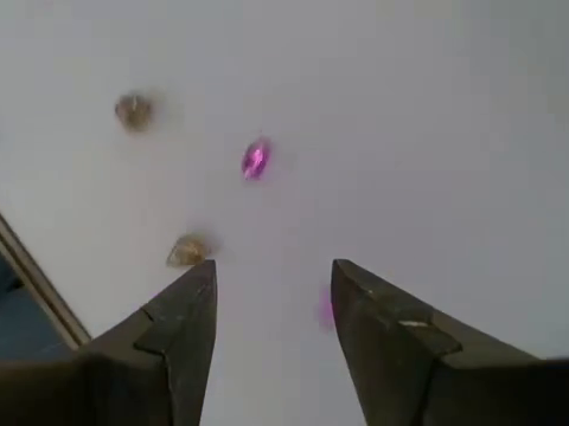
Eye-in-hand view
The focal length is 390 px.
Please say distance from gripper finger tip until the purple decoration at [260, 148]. Roughly 5.2 inches
